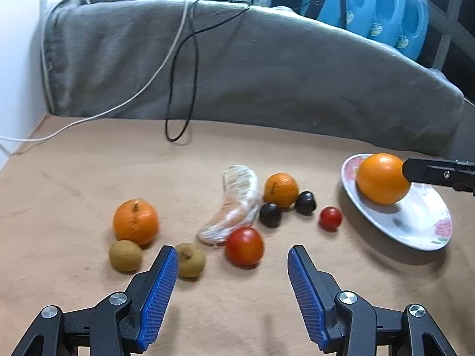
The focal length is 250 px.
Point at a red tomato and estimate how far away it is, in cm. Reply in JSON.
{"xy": [244, 245], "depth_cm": 19.2}
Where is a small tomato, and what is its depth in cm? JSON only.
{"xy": [331, 217], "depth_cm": 23.7}
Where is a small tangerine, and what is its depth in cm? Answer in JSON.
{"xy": [136, 221], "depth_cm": 18.9}
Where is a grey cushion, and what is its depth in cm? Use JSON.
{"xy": [238, 62], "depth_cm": 32.0}
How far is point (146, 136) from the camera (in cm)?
32.6
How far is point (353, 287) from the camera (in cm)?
19.2
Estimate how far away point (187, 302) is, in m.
0.168
